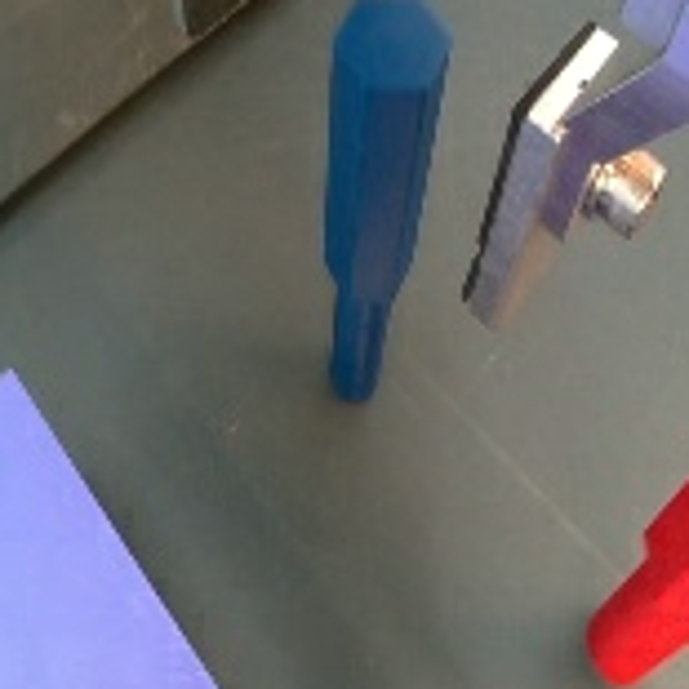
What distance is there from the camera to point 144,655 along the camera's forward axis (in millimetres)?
129

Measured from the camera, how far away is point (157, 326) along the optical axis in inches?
8.62

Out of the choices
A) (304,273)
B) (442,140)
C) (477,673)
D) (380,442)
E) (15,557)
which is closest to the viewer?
(15,557)

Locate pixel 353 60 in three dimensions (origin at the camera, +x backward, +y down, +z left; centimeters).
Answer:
(-12.8, -4.0, -0.2)

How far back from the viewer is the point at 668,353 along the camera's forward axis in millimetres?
227

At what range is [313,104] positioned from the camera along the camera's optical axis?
0.260 m

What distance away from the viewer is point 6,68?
219 millimetres

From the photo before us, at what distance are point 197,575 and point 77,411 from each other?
5.4cm

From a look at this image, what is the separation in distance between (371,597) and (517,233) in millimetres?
97

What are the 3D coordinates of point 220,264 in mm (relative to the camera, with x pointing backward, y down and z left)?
(-230, -20, 42)

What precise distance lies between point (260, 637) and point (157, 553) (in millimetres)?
33

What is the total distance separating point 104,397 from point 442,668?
112mm

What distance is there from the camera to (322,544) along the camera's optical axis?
0.641 ft

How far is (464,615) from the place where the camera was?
19.1 cm

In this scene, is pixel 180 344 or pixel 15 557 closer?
pixel 15 557

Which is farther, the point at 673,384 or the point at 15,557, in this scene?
the point at 673,384

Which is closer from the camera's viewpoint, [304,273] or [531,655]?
[531,655]

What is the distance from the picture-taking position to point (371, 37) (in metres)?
0.131

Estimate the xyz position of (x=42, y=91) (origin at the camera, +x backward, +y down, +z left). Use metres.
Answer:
(-0.226, -0.065, 0.103)

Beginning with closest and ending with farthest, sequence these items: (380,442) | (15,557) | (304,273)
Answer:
(15,557)
(380,442)
(304,273)

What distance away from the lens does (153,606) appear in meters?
0.132

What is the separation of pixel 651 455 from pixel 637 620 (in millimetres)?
60

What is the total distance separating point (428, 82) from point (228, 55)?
0.163 metres
